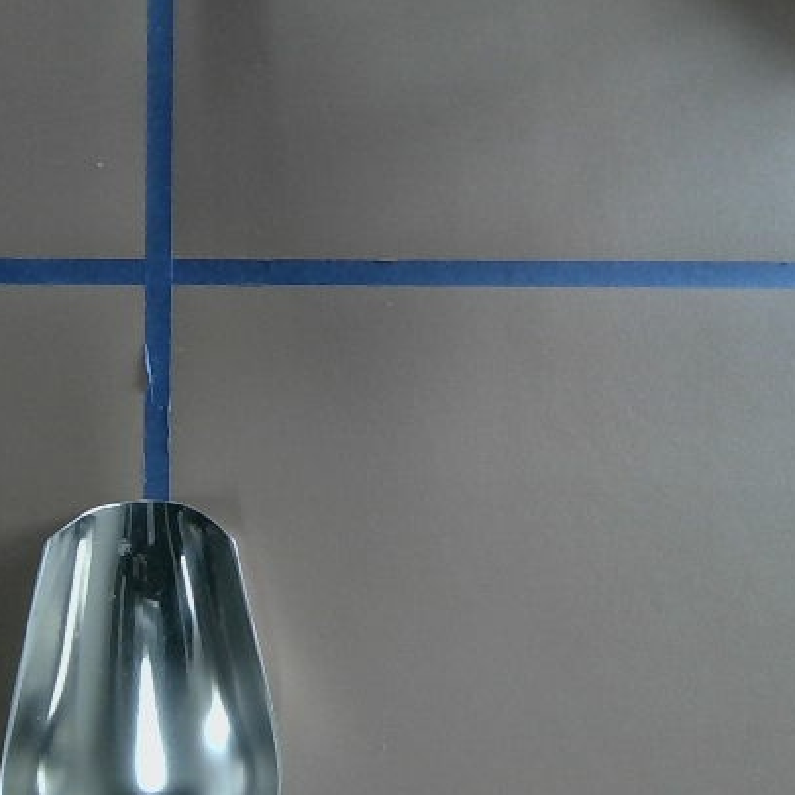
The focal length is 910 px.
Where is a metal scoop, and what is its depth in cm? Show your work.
Location: (140, 782)
Opposite edges: (12, 704), (269, 704)
Apparent size = 269 − 12 = 257 px
Physical size ≈ 9.3 cm
Depth = focal length × physical size ÷ apparent size = 910 × 9.3 ÷ 257 = 32.9 cm
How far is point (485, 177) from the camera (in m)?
0.357
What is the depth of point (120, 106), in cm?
35.5
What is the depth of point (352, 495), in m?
0.356
